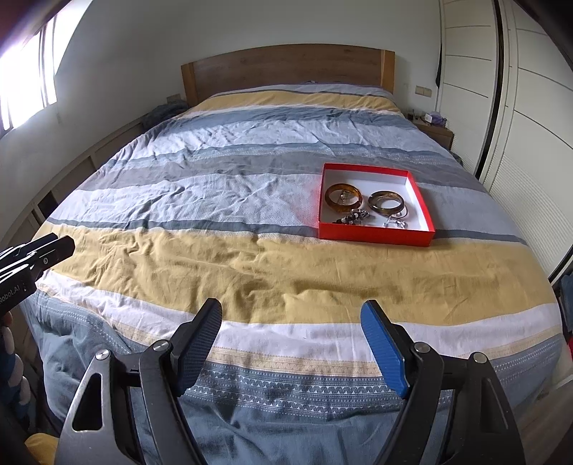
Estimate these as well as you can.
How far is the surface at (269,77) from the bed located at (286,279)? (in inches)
About 72.5 in.

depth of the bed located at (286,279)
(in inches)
About 12.3 in.

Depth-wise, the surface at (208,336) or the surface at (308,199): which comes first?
The surface at (208,336).

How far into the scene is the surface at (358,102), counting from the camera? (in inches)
About 47.3 in.

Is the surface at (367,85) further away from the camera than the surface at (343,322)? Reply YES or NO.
YES.

